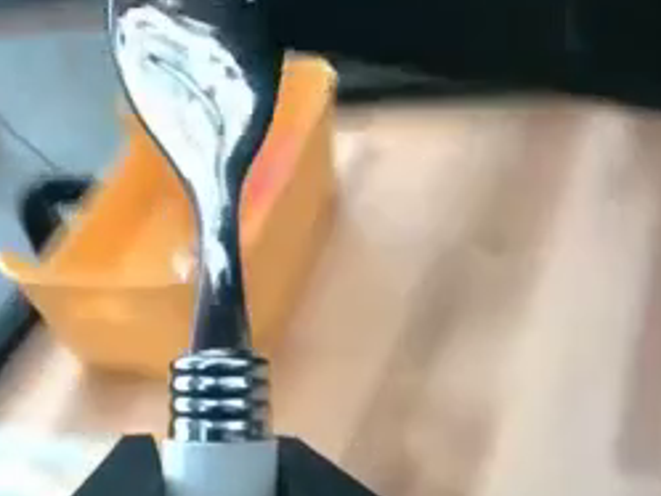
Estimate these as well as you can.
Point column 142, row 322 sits sixteen inches from the camera.
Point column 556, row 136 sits twenty-two inches from the camera.
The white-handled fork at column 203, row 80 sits four inches from the camera.
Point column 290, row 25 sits four inches from the camera.
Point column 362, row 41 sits four inches from the camera.
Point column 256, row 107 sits four inches from the camera.
